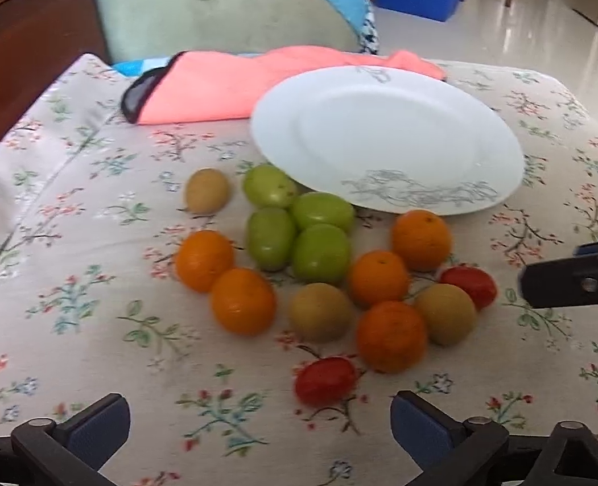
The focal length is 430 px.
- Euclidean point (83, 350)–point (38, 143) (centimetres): 21
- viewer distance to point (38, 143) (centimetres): 30
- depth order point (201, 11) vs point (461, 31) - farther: point (461, 31)
